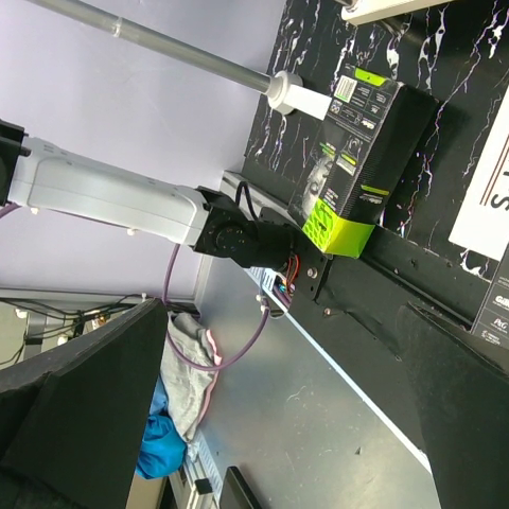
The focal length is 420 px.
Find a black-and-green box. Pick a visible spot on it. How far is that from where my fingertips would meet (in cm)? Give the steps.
Where the fingertips would meet: at (277, 313), depth ~ 14.9 cm
Black-and-green box: at (378, 117), depth ~ 38.9 cm
Forward = object depth - fingertip depth = 38.9 - 14.9 = 24.0 cm
Right of the fingertips ~ 9.2 cm
Down from the fingertips ~ -15.3 cm
Total distance = sqrt(forward**2 + right**2 + down**2) = sqrt(24.0**2 + 9.2**2 + (-15.3)**2) = 29.9 cm
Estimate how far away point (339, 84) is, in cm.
44.5
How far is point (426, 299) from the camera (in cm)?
39.2
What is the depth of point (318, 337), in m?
0.510
